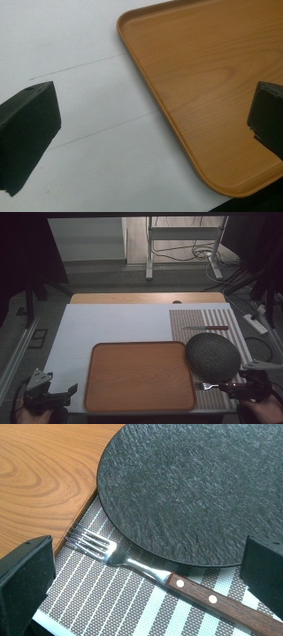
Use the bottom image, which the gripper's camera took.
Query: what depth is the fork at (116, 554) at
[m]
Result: ~0.187 meters
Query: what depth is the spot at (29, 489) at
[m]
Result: ~0.229 meters
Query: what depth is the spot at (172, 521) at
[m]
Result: ~0.182 meters
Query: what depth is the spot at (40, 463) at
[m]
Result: ~0.247 meters
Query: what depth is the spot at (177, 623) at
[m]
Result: ~0.161 meters
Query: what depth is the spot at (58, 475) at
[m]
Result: ~0.234 meters
